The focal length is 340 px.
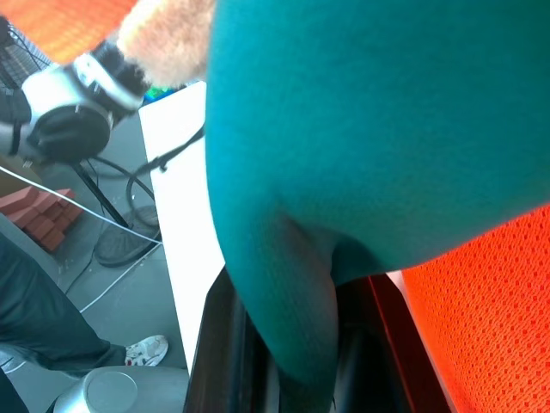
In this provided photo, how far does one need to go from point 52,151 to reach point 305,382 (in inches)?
11.10

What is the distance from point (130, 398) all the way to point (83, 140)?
10.18 inches

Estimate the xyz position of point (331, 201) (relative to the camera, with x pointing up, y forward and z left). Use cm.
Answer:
(0.1, 5.3, -1.0)

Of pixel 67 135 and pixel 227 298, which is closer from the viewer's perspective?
pixel 227 298

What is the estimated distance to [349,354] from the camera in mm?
61

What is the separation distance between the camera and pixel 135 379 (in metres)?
0.361

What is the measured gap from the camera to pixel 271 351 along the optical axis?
59 millimetres

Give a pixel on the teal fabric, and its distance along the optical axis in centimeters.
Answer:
(301, 343), 5.8 centimeters

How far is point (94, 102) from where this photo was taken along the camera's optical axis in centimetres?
26.2

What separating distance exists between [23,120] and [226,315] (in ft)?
0.894

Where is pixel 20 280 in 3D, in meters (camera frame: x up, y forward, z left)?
(-0.154, 0.691, 0.516)

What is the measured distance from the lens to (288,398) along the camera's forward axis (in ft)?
0.207

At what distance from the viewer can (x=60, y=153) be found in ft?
0.884

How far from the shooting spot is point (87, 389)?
0.330 meters

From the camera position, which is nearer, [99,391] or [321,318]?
[321,318]

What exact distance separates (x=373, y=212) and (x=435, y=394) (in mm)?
30

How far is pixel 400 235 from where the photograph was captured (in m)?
0.057

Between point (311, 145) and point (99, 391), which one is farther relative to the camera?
point (99, 391)
